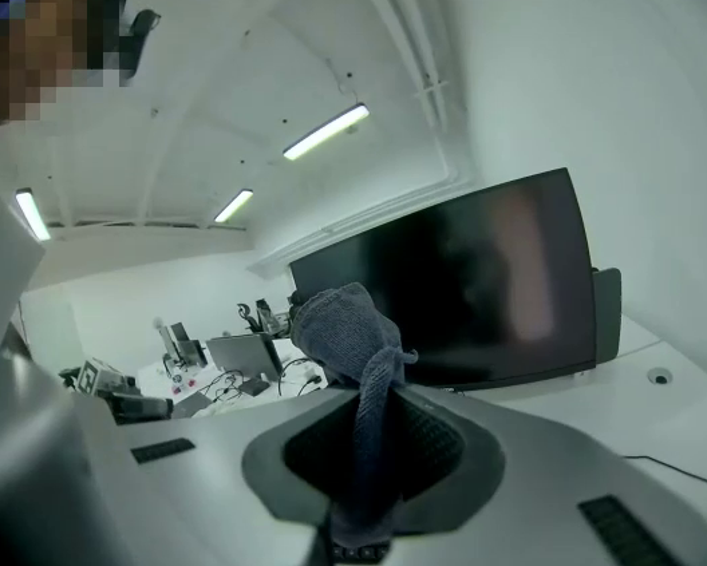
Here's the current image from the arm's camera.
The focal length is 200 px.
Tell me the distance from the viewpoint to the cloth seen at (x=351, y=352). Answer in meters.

0.107 meters from the camera.

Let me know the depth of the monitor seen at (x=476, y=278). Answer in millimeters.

Approximately 296 millimeters.

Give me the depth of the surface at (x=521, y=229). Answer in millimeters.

Its depth is about 246 millimeters.

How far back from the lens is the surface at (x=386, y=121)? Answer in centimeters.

About 233.6 centimeters from the camera.

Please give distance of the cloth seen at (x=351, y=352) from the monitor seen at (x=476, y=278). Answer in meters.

roughly 0.281 meters

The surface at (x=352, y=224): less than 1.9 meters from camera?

No

